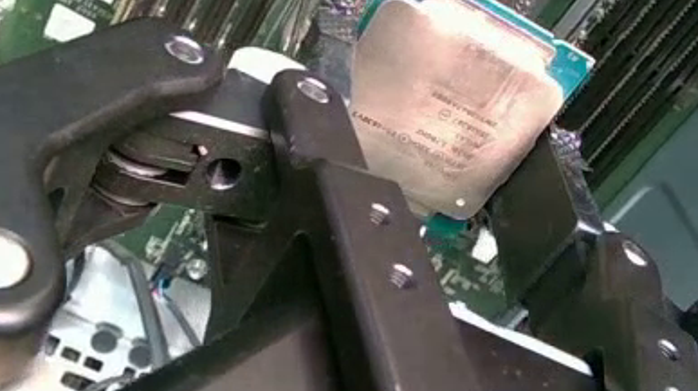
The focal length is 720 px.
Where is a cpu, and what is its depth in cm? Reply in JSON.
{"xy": [460, 96], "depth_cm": 14.0}
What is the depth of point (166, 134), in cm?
9.9
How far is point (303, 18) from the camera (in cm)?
21.9
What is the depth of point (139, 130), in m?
0.097
